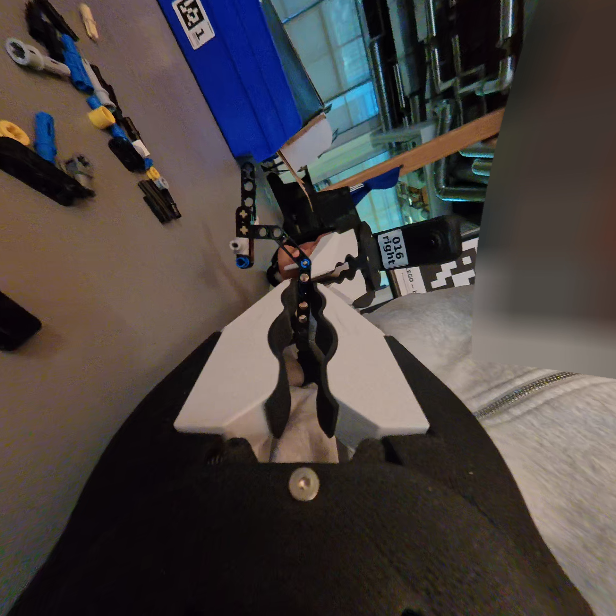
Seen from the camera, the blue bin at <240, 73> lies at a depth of 0.308 m.
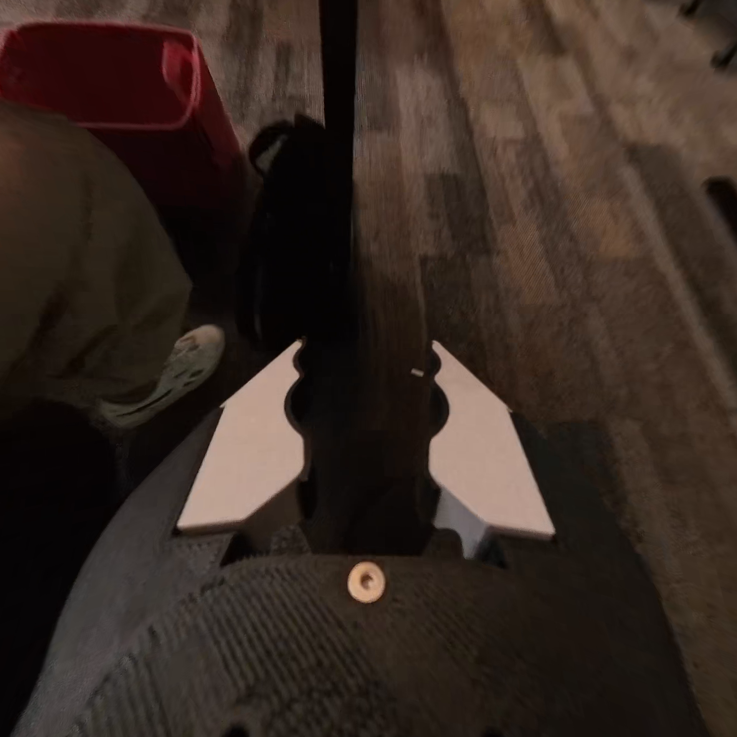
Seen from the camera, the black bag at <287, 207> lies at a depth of 0.562 m.
